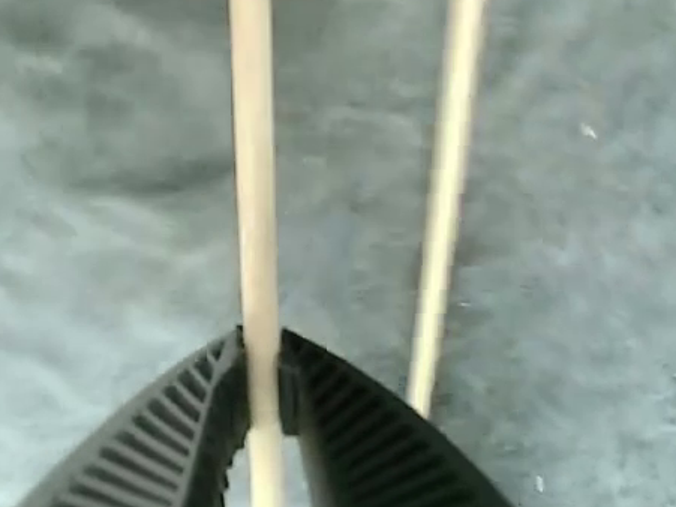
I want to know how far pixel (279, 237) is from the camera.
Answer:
17.4 cm.
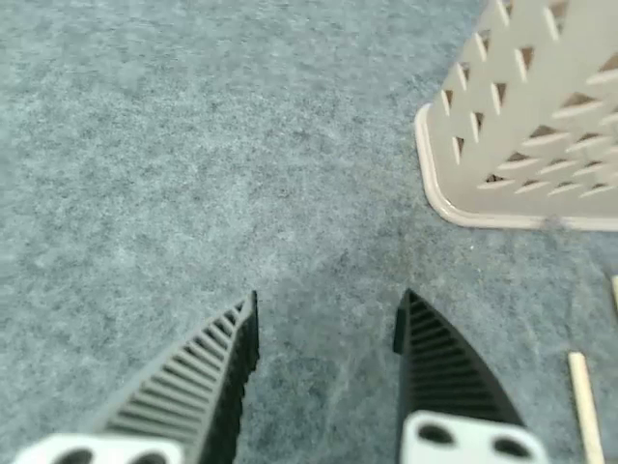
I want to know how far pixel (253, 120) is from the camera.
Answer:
19.0 cm.
